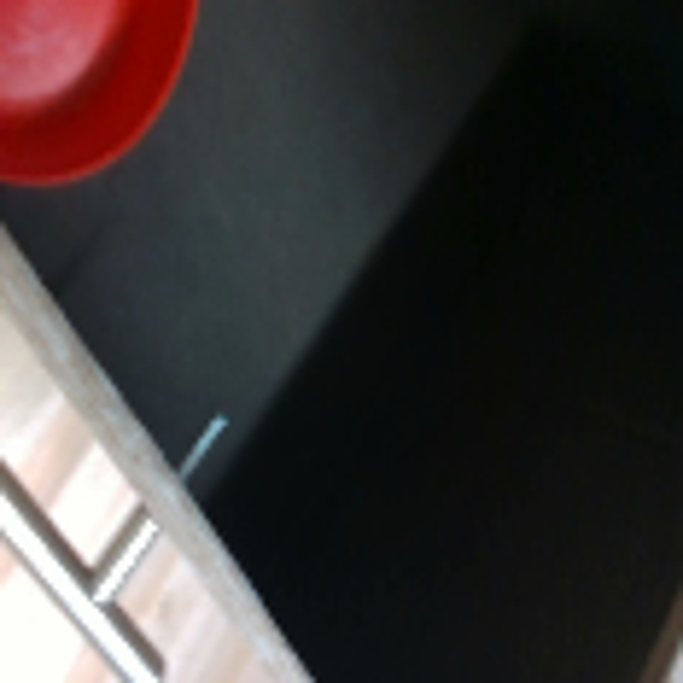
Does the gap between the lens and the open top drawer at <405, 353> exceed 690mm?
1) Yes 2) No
2)
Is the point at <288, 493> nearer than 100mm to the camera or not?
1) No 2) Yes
1)
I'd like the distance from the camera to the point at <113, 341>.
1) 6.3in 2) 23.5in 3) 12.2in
3)
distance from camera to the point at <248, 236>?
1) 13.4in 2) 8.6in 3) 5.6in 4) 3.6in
1)
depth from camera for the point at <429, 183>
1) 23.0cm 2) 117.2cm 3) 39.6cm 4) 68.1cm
3)
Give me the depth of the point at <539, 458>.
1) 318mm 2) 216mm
1)
